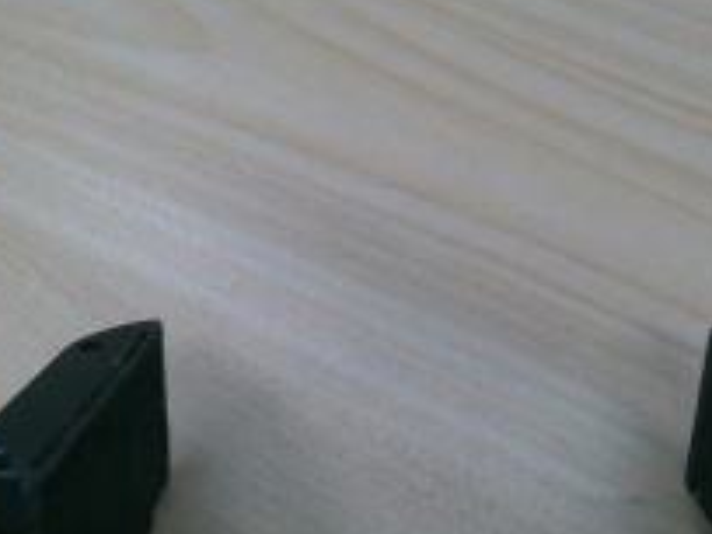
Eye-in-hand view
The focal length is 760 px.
**Question:** Need depth of the point at x=434, y=385 from the camera. In cm, please.
**Answer:** 11 centimeters

**Question:** Tell me if the point at x=141, y=200 is beyond 20 centimeters from the camera.
**Answer:** no

**Question:** For this image, determine the depth of the point at x=689, y=340. In cm, please.
**Answer:** 12 centimeters

**Question:** Of the point at x=514, y=228 and the point at x=577, y=448, which is a longer way from the camera?
**Answer:** the point at x=514, y=228

**Question:** How much deeper does the point at x=361, y=389 sit in the image than the point at x=106, y=343? In cm, please.
**Answer:** 3 centimeters

